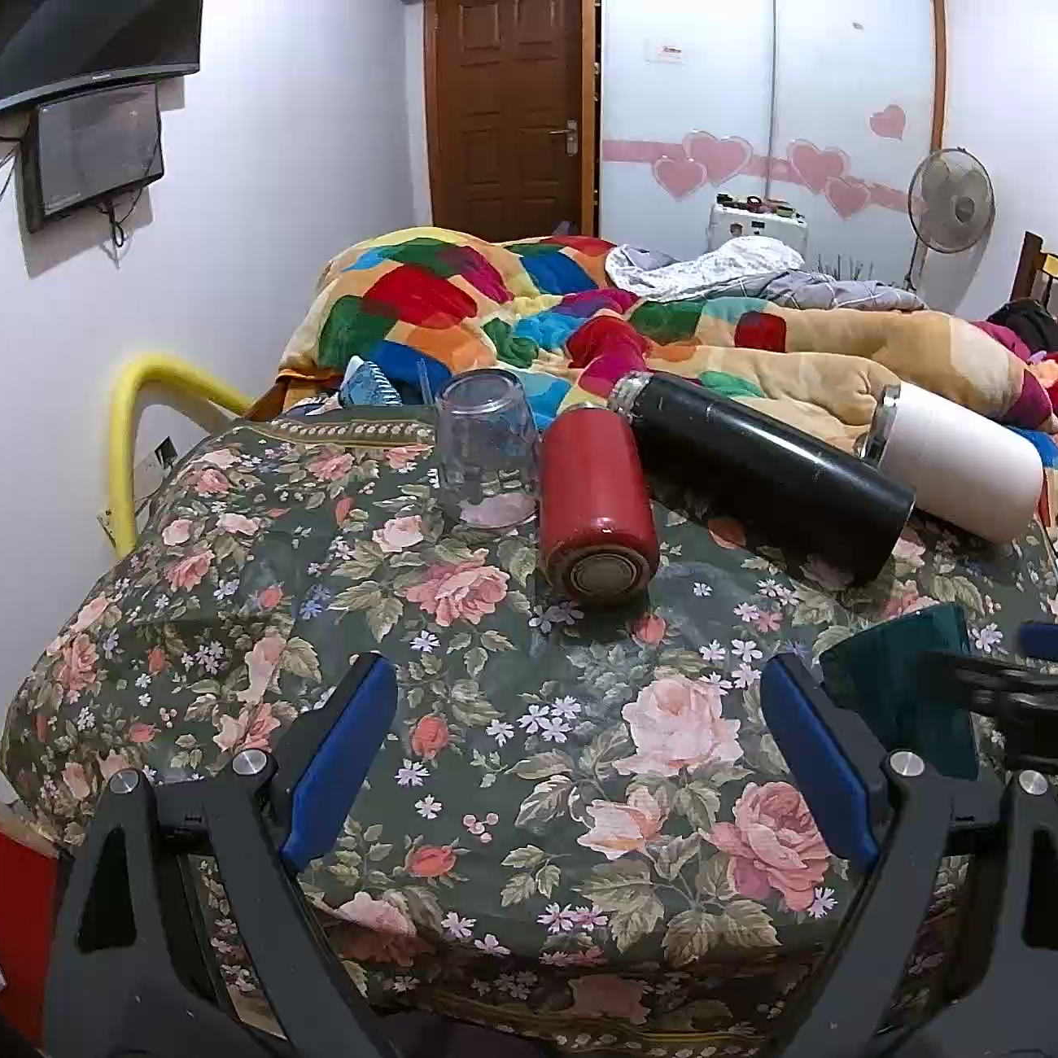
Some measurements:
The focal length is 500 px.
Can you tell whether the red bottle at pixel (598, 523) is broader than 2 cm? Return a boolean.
True
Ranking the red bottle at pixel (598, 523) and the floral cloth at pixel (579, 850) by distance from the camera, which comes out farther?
The red bottle
